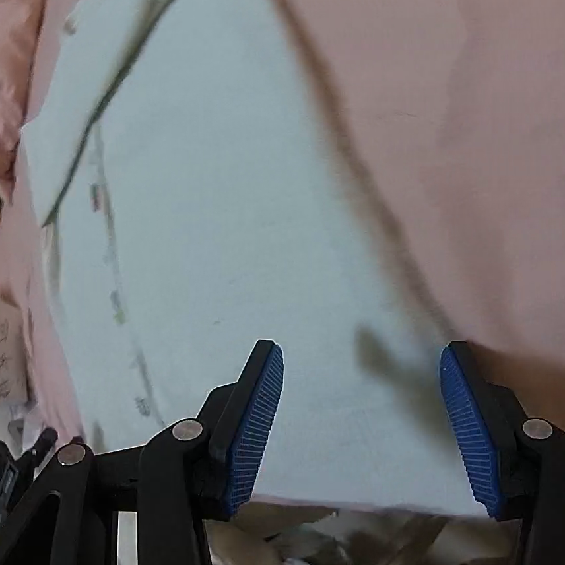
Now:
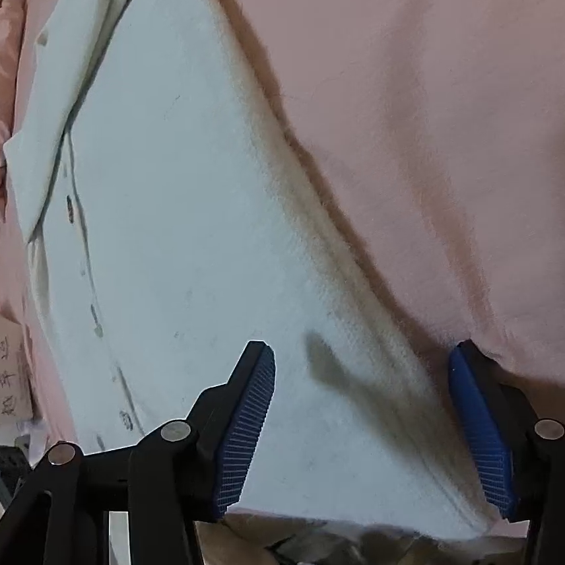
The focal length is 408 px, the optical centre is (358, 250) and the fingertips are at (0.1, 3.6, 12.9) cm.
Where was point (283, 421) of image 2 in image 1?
[320, 408]
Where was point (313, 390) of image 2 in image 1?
[353, 377]
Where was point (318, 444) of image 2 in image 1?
[353, 430]
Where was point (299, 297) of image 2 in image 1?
[353, 290]
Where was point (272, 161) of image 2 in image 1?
[333, 168]
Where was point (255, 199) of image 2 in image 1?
[311, 201]
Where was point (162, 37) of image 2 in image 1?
[214, 40]
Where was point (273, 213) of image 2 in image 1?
[331, 215]
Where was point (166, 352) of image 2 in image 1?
[197, 340]
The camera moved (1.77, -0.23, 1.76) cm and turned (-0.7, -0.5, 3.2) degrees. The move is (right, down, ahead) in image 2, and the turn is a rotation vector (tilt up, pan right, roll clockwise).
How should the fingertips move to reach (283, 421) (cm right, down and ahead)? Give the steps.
In image 1: (320, 408)
Lens distortion: too large to triangulate
Depth ≈ 15.0 cm
Right of the camera ≈ -3.0 cm
Down from the camera ≈ 6.8 cm
From the fingertips = (right, down, depth) − fingertips = (-3.0, 6.8, 15.0) − (0.1, 3.6, 12.9) = (-3.1, 3.2, 2.1) cm
Would the fingertips close on that exact spot? no
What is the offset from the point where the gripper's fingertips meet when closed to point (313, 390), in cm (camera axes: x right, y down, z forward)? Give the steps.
In image 1: (353, 377)
Lens distortion: small
Without the rotation = (353, 377) rotated by (0.7, 0.5, -3.2) degrees = (364, 372)
Disparity in x = 364 − 313 = 51 px
Pixels from centre = 364 − 358 = 6 px
Depth = (focal length × move right − pixels from centre × move ahead) ÷ disparity = (408 × 1.77 − 6 × 1.76) ÷ 51 = (722.16 − 10.56) ÷ 51 = 711.6 ÷ 51 = 14.0 cm
Right of the camera ≈ -1.6 cm
Down from the camera ≈ 5.0 cm
From the fingertips = (right, down, depth) − fingertips = (-1.6, 5.0, 14.0) − (0.1, 3.6, 12.9) = (-1.7, 1.4, 1.1) cm
Would the fingertips close on that exact spot? maybe
